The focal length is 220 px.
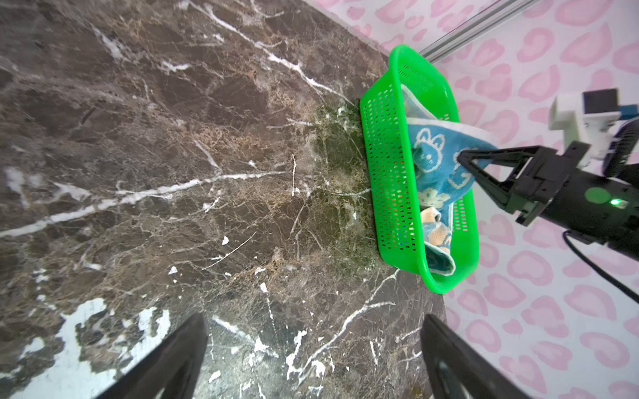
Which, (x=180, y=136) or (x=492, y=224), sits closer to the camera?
(x=180, y=136)

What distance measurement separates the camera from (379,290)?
39.4 centimetres

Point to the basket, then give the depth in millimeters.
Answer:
(383, 173), 374 millimeters

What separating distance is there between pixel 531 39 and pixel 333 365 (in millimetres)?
697

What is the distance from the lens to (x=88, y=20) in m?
0.192

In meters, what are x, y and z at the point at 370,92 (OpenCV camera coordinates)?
(0.104, -0.174, 0.391)

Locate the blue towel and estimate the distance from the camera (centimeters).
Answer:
[428,162], 35.1 centimeters

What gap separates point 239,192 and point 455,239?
1.506 ft

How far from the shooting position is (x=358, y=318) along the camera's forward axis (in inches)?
13.89

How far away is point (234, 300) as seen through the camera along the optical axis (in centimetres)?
23.8

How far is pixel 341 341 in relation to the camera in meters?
0.324

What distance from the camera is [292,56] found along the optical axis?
1.109 feet

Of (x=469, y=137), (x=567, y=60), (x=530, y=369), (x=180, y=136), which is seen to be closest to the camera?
(x=180, y=136)

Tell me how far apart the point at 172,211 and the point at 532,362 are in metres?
0.760

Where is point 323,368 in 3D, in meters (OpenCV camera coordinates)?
(0.017, 0.210, 0.298)

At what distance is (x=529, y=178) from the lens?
237 mm

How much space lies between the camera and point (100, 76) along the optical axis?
19.3cm

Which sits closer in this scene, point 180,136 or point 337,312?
point 180,136

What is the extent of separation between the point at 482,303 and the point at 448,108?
0.454 meters
